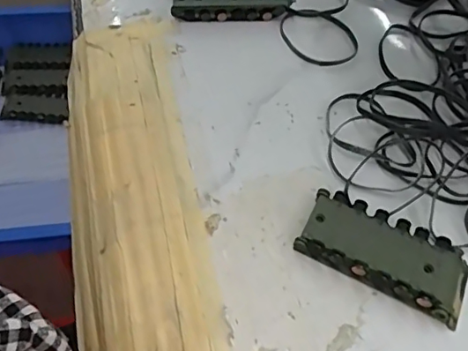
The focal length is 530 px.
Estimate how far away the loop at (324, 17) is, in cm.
41.9
